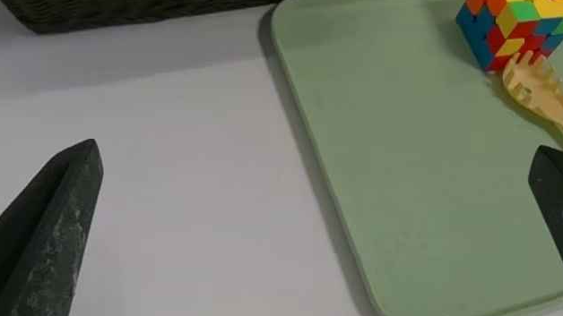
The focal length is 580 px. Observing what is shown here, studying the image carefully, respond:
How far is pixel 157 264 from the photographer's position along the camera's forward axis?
1.089 feet

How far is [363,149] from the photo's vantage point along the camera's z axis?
0.391m

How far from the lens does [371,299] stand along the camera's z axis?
333mm

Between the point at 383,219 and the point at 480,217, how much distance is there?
6.7cm

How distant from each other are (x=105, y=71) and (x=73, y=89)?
25mm

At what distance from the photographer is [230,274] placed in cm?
33.5

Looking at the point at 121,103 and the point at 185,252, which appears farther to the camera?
the point at 121,103

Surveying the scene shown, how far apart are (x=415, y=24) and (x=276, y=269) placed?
231 millimetres

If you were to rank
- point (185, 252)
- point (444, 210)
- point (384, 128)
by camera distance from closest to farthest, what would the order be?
point (185, 252) → point (444, 210) → point (384, 128)

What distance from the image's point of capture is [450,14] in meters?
0.467

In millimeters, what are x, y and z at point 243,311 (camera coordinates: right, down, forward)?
(-22, 87, 326)

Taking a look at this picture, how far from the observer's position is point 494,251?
0.366 metres

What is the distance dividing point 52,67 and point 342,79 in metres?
0.201

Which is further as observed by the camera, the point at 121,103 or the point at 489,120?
the point at 489,120

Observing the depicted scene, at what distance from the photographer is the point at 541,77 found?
434 millimetres

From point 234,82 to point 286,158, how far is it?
0.069 meters

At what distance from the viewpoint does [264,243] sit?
34.8 cm

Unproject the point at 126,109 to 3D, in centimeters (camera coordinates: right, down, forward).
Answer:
(-10.2, -3.2, 38.2)

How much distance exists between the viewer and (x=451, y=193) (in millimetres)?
383

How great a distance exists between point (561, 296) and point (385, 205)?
0.121 m

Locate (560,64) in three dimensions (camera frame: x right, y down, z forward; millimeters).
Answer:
(218, -73, 458)

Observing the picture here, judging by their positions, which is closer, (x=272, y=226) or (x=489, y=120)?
(x=272, y=226)

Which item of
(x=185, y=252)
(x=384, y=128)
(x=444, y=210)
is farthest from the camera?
(x=384, y=128)
